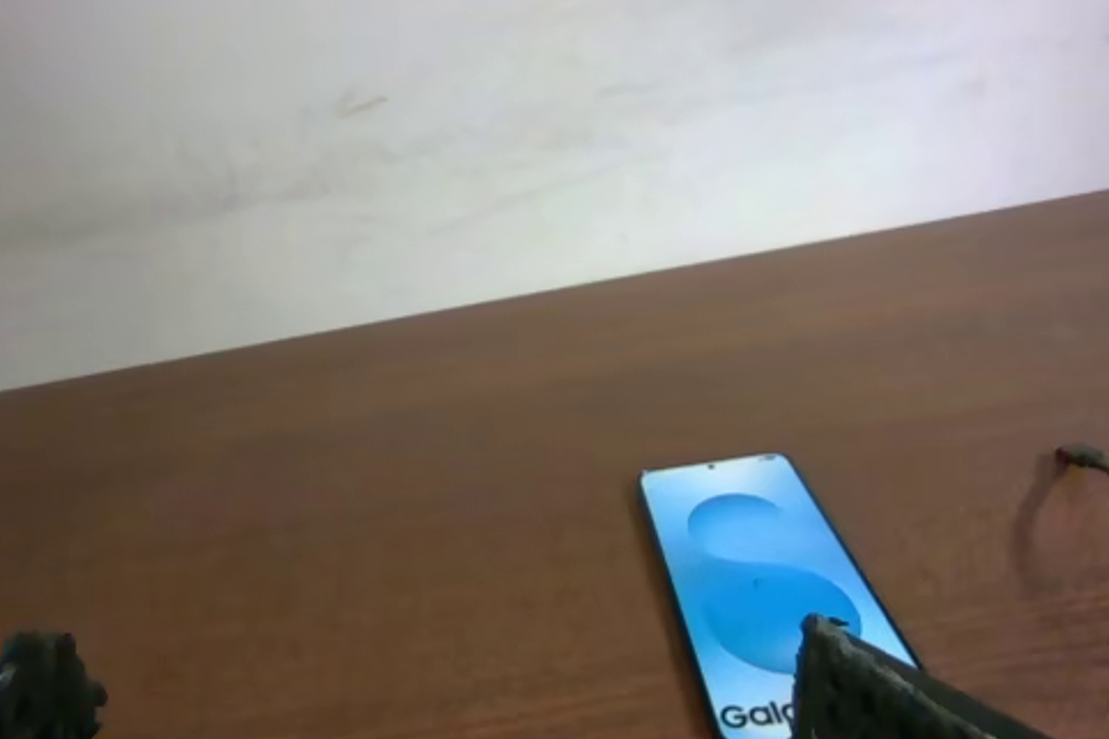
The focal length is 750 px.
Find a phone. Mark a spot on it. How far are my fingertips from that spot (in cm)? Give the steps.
Where the fingertips would meet: at (438, 671), depth: about 9.5 cm
Phone: at (758, 562), depth: about 32.0 cm
Ahead = object depth - fingertip depth = 32.0 - 9.5 = 22.5 cm
Right of the fingertips: about 13.5 cm
Down from the fingertips: about 3.3 cm
Distance = sqrt(ahead^2 + right^2 + down^2) = sqrt(22.5^2 + 13.5^2 + 3.3^2) = 26.4 cm
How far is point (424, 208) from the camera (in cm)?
59.1
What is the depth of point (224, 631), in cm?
35.4
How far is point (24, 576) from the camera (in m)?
0.42
